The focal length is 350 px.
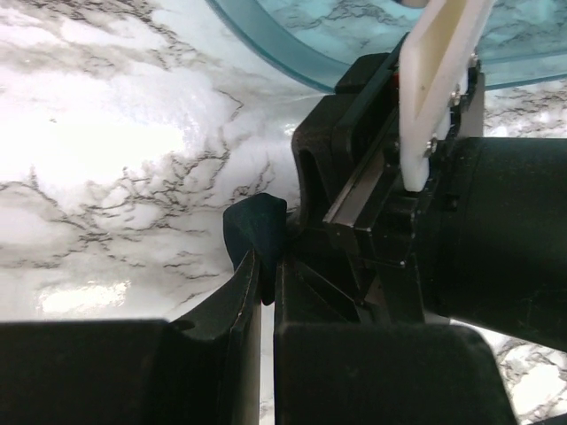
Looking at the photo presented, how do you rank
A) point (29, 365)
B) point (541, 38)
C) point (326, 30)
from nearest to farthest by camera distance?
point (29, 365) < point (326, 30) < point (541, 38)

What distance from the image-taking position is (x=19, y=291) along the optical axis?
0.559 ft

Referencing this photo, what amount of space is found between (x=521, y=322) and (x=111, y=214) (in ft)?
0.581

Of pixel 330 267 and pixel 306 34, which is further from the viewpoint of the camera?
pixel 306 34

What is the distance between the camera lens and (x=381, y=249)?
2.75 inches

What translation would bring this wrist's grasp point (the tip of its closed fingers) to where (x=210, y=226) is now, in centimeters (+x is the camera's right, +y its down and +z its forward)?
(-3.5, -1.3, 4.4)

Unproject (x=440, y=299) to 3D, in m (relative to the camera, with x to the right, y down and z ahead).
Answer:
(0.042, 0.022, 0.093)

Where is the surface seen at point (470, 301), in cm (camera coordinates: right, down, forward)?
(4.7, 2.2, 8.8)

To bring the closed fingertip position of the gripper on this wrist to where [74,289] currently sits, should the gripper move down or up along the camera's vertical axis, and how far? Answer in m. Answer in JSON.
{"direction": "down", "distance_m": 0.019}

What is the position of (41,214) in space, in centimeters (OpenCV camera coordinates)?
(-12.1, -0.1, 16.9)

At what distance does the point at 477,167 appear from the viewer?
8.7 centimetres

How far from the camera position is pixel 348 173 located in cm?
8.2

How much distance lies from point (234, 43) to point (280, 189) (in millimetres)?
82

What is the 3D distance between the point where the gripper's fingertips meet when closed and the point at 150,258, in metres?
0.076

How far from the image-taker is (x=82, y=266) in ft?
0.580

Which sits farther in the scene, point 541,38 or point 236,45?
point 541,38

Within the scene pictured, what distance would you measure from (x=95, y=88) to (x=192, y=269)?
4.12 inches

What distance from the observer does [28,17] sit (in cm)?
15.9

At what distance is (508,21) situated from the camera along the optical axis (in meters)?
0.231

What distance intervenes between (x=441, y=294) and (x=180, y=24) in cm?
17.5

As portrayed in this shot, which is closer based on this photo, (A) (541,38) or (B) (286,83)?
(B) (286,83)

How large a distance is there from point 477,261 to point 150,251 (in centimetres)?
15.7

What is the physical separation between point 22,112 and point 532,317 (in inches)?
8.37

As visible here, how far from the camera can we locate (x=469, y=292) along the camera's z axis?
8.7 cm

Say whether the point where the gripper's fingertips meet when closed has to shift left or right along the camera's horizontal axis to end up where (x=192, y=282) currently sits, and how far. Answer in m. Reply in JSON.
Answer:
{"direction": "left", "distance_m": 0.046}

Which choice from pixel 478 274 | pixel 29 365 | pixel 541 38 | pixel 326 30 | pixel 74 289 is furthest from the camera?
pixel 541 38

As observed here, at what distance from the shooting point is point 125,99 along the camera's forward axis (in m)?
0.174
